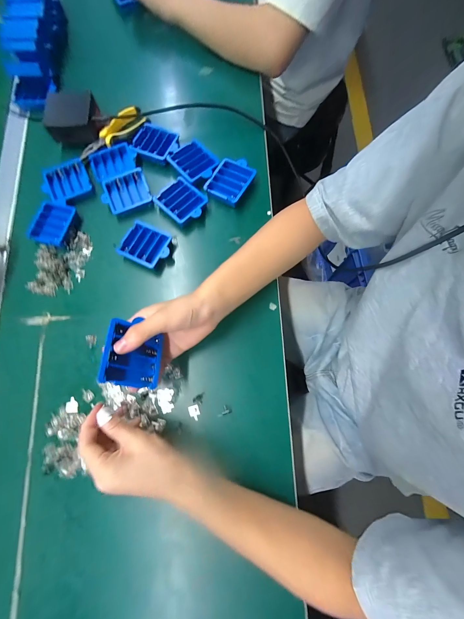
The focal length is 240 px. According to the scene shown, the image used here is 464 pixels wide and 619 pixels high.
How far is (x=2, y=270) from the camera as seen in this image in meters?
0.414

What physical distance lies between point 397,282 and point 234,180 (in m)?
0.297

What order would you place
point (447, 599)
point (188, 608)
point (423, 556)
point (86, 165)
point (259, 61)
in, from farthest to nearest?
point (259, 61) → point (86, 165) → point (188, 608) → point (423, 556) → point (447, 599)

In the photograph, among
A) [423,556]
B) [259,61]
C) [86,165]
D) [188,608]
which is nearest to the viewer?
[423,556]

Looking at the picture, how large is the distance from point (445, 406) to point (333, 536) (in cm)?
20.4

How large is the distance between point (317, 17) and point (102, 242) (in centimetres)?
51.6

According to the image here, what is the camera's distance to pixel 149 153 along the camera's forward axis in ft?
1.427

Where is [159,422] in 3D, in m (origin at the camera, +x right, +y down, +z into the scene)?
(-0.105, 0.164, 0.331)

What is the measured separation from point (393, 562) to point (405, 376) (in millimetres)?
172

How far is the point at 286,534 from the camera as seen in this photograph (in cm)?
25.7

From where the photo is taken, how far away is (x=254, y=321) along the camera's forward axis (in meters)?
0.386

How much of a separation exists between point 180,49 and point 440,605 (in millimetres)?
860

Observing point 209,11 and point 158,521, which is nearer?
point 158,521

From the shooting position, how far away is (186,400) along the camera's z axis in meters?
0.344

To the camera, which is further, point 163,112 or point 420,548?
point 163,112

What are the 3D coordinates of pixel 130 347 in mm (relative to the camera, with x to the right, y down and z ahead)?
(-108, 42, 248)

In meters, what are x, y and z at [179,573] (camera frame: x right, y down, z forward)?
(-0.068, 0.340, 0.282)

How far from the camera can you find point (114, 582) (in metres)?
0.270

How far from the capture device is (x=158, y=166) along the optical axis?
0.451 metres

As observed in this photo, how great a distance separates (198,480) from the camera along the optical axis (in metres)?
0.254

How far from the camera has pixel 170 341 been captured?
12.32 inches

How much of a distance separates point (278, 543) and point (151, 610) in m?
0.189

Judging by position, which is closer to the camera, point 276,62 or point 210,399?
point 210,399
